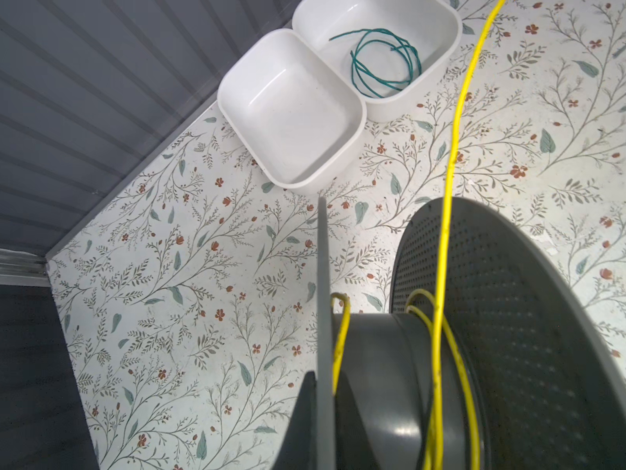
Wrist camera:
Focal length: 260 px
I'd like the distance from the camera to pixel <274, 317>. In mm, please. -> 390 mm
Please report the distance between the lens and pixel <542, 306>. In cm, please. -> 7.1 cm
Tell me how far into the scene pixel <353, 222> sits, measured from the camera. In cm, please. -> 38.5 cm
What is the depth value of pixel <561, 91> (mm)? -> 337 mm
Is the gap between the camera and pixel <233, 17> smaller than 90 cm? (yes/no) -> yes
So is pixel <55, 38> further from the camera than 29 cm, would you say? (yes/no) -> yes
